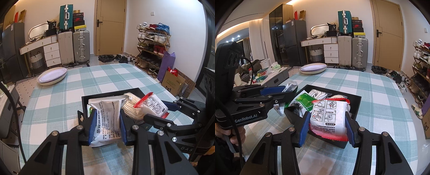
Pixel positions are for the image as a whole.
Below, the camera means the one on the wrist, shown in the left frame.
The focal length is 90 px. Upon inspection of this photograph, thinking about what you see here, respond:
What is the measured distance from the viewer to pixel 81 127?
0.077 metres

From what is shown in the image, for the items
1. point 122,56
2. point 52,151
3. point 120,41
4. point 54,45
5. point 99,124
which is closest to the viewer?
point 52,151

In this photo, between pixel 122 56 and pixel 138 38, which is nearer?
pixel 138 38

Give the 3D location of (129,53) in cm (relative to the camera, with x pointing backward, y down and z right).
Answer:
(-231.8, -101.8, 63.6)

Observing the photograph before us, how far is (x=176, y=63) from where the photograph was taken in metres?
1.069

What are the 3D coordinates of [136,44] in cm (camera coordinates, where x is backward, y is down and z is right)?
(-192.5, -114.5, 75.7)

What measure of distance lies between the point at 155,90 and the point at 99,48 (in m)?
2.190

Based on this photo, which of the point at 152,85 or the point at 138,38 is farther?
the point at 138,38

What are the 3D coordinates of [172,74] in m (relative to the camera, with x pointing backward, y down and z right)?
(-0.936, -0.197, 0.933)

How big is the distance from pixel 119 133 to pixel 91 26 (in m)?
2.347

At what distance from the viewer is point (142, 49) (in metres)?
1.489

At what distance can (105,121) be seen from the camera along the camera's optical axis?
111 millimetres

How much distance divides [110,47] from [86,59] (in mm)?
966

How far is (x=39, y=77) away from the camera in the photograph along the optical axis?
0.383 meters

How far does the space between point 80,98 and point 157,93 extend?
0.345 m

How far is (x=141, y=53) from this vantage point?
1.673 meters

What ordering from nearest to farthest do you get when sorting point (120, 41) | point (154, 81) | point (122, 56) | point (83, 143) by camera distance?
1. point (83, 143)
2. point (154, 81)
3. point (122, 56)
4. point (120, 41)

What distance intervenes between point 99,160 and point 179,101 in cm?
22.4

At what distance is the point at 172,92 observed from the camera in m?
0.999

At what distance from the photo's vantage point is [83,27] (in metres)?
1.406

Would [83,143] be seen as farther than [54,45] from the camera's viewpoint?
No

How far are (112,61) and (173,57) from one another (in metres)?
1.024

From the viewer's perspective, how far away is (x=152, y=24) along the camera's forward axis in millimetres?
1075
